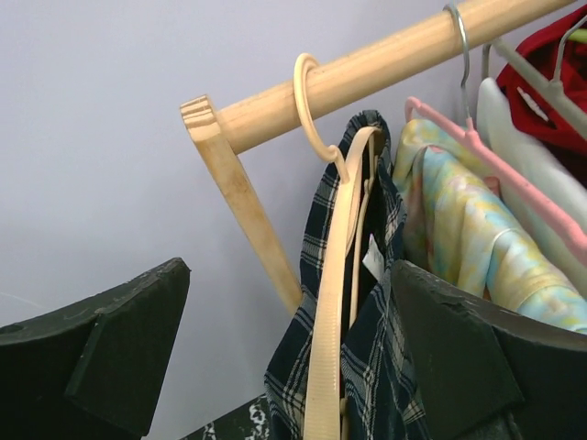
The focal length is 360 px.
**camera to the spot at column 113, row 211 distance pls**
Estimated at 40.2 cm.

**What's the camera depth reading for the spot at column 105, row 274?**
Looks like 43.7 cm.

**In terms of distance from the camera, by what margin does the spot at column 434, row 94 exceed the spot at column 549, row 88?**
19.9 cm more distance.

**Order the spot at column 87, row 315 and the spot at column 9, row 115 by distance to the camera: which is closest?**
The spot at column 87, row 315 is nearer the lens.

**Let me know the depth of the spot at column 224, row 103.**
The depth is 38.4 cm.

**dist the spot at column 113, row 211 to the spot at column 434, row 94?**
~42.6 cm

